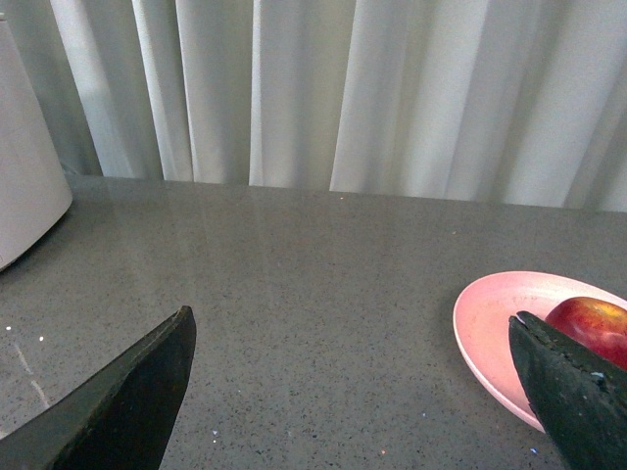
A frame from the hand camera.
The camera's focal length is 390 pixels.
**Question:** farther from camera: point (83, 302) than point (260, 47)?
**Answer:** No

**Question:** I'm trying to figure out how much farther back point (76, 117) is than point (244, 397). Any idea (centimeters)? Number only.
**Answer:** 39.1

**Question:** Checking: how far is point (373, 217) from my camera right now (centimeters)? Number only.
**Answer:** 65.4

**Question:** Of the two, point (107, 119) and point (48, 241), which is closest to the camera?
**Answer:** point (48, 241)

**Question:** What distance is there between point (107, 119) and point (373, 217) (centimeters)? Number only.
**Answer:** 51.2

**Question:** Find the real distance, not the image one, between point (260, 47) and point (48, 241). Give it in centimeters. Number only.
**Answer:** 43.3

